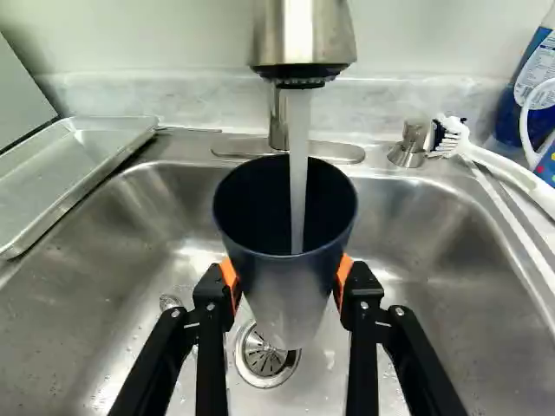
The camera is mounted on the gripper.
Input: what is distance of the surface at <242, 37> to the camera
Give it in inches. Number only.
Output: 13.2
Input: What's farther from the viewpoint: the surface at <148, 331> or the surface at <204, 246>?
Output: surface at <204, 246>
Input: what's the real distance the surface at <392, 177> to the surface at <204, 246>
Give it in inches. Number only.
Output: 15.4
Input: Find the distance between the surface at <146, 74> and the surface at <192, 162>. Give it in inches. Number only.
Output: 7.9
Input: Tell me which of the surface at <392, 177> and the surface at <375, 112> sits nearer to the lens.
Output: surface at <392, 177>
